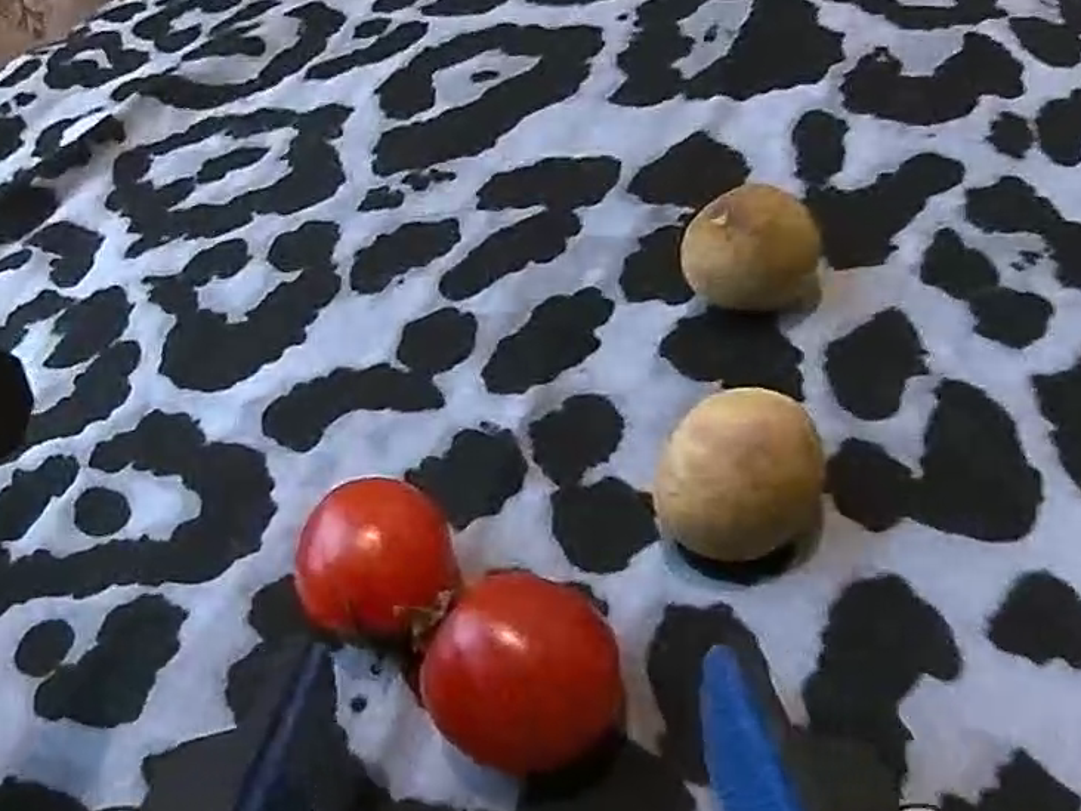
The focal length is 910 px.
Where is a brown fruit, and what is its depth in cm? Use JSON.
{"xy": [754, 252], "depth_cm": 16.9}
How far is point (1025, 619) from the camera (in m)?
0.126
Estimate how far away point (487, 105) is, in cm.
25.7
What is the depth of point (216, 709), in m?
0.151
